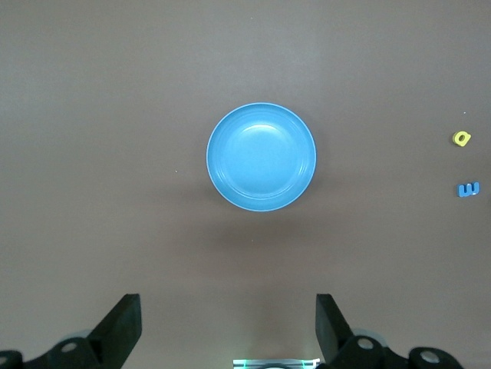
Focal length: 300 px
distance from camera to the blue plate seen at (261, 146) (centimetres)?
54.9

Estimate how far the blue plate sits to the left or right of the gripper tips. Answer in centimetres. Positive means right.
3.6

